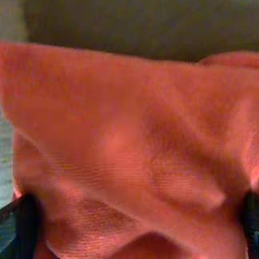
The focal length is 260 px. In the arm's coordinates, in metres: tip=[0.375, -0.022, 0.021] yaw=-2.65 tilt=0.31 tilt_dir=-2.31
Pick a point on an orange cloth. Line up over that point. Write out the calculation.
Orange cloth: pixel (149, 131)
Where the gripper would land: (139, 207)
Error right in the image ≈ 0.005 m
Error up in the image ≈ 0.028 m
Image right, in the arm's axes = (cos(yaw), sin(yaw)) = (cos(-2.65), sin(-2.65)) = (-0.882, -0.472)
Image up, in the arm's axes = (-sin(yaw), cos(yaw)) = (0.472, -0.882)
Move = error right × image right + error up × image up = 0.005 × (-0.882, -0.472) + 0.028 × (0.472, -0.882) = (0.009, -0.027) m
Goal = tip + move = (0.375, -0.022) + (0.009, -0.027) = (0.384, -0.049) m
Distance to move = √(0.009² + (-0.027)²) = 0.028 m
Lined up already (within 0.02 m)? 0.028 ≥ 0.02, so no
